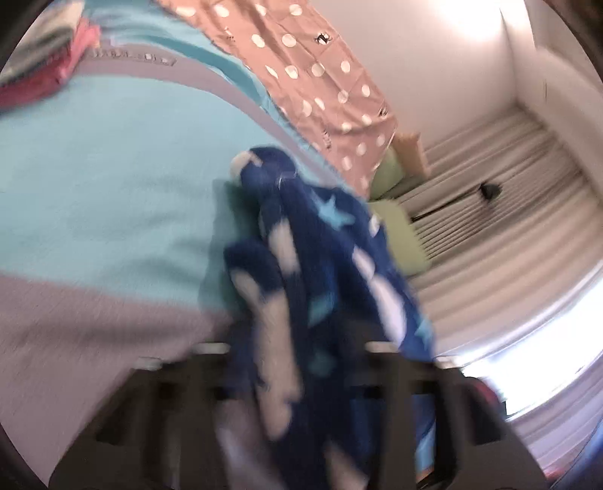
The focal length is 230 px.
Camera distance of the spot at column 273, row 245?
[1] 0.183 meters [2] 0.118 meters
[2] 0.118 meters
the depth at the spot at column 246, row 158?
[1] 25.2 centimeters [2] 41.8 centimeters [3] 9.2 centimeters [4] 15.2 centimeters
[4] 15.2 centimeters
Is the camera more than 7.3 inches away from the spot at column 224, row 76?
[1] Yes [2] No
[1] Yes
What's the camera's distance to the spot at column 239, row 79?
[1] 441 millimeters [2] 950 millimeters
[1] 441 millimeters
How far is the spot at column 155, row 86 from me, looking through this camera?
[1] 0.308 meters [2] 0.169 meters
[2] 0.169 meters
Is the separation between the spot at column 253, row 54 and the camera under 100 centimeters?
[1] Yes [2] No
[1] Yes
